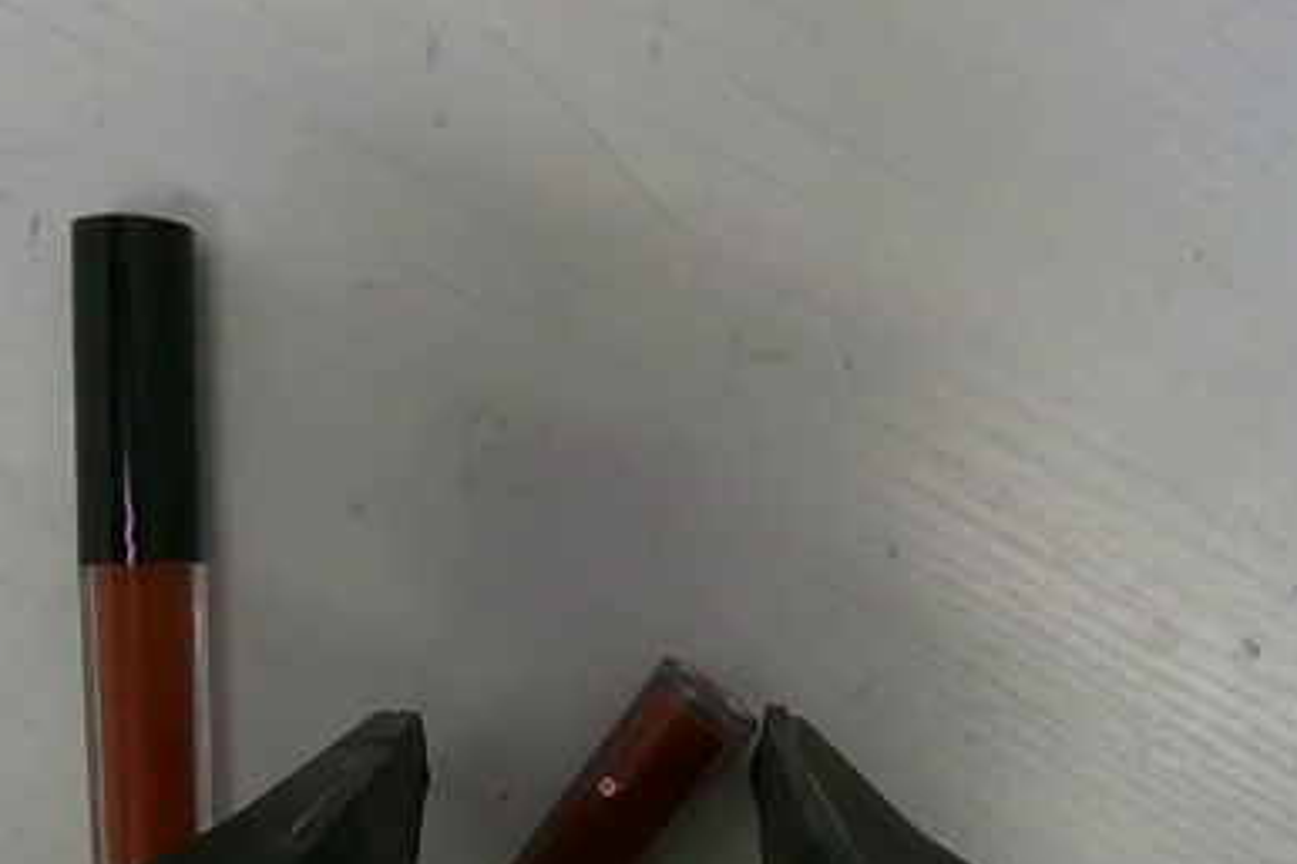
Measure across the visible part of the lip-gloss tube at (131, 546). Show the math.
Physical size ≈ 1.3 cm
Endpoints: (78, 548), (202, 544)
Size in the image = √((202 − 78)² + (548 − 544)²) = 124 px
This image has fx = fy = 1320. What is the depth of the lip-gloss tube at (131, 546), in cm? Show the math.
Distance = focal length × physical size ÷ size in the image = 1320 × 1.3 ÷ 124 = 13.8 cm
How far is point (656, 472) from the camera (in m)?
0.148
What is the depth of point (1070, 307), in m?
0.143
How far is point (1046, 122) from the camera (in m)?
0.142
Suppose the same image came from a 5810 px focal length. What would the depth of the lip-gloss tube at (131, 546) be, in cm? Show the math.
Distance = focal length × physical size ÷ size in the image = 5810 × 1.3 ÷ 124 = 60.9 cm
